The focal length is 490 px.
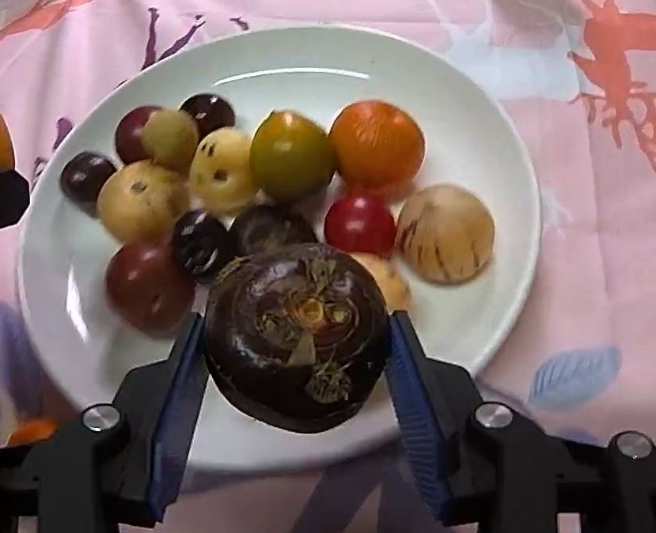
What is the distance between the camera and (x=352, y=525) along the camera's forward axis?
0.171 meters

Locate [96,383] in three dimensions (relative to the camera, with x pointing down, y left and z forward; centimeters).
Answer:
(5.3, 9.7, 18.8)

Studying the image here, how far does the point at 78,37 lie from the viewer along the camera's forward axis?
14.41 inches

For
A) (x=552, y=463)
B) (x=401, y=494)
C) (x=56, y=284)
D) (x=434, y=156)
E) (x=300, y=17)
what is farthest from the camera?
(x=300, y=17)

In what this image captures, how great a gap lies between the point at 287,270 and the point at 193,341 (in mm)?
28

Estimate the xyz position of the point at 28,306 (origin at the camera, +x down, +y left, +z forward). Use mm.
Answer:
(22, 137, 194)

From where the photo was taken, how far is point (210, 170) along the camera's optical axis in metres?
0.221

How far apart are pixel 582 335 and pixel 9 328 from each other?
0.283m

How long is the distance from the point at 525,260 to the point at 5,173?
0.622 feet

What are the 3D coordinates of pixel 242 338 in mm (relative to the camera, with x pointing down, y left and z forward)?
(16, 19, 106)

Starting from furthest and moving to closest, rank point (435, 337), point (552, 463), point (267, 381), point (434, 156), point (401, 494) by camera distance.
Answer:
point (434, 156) > point (435, 337) > point (401, 494) > point (267, 381) > point (552, 463)

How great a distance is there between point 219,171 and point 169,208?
0.029 meters

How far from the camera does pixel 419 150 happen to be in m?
0.217

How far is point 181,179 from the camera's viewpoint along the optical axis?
228 millimetres

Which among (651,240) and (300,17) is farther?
(300,17)

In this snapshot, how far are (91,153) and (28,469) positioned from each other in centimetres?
21.0

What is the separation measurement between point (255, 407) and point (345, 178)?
0.138 m

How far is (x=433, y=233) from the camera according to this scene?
19.1cm

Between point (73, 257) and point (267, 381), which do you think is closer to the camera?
point (267, 381)

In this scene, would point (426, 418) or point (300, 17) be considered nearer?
point (426, 418)

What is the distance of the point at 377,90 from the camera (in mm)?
269

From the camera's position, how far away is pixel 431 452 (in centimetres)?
7.8

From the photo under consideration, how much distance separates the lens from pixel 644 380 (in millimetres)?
173
